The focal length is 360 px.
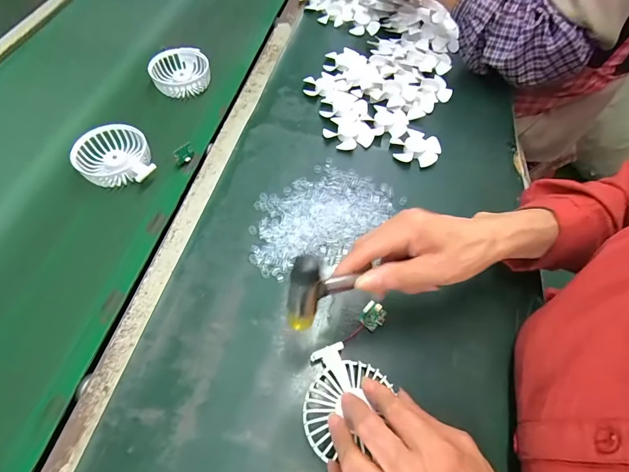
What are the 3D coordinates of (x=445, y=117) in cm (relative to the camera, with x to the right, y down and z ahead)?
(21.1, -19.0, 55.9)

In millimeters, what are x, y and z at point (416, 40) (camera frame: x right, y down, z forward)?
(184, -353, 633)

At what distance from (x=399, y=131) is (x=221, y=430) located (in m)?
0.432

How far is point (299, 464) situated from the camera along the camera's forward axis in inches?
12.20

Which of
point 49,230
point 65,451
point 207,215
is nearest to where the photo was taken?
point 65,451

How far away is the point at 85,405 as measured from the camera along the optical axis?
33.4cm

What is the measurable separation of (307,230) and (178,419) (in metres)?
0.224

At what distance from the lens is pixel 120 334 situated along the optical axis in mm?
367

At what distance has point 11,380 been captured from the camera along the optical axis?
635mm

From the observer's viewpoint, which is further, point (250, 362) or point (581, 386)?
point (250, 362)

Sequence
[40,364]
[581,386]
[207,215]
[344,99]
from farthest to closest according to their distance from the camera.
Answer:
[40,364] → [344,99] → [207,215] → [581,386]

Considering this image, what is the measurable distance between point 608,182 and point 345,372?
30.9 cm

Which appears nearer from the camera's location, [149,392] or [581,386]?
[581,386]

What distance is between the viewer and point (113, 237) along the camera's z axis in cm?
80.2

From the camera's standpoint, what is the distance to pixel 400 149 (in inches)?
19.70

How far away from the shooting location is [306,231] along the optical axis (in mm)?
411

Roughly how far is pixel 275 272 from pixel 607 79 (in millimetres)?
651

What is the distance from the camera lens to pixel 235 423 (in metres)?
0.324

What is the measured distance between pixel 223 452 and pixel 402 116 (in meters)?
0.480

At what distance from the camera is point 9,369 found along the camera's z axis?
640mm

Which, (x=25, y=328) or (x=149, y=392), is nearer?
(x=149, y=392)

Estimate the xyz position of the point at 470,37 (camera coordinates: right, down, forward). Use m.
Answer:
(0.244, -0.309, 0.542)

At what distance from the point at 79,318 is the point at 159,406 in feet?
1.703
